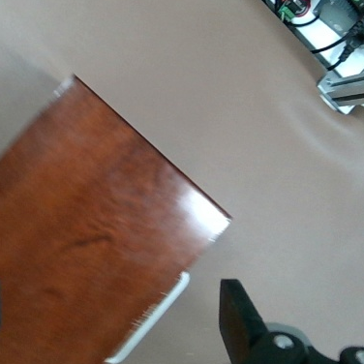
**Question:** Is the box seen at 62,229 left or right of the robot hand?
A: left B: right
**Answer:** A

**Question:** Forward gap along the approach axis between gripper tips and the box seen at 62,229?
A: 44.4 centimetres B: 26.8 centimetres C: 16.2 centimetres
**Answer:** B

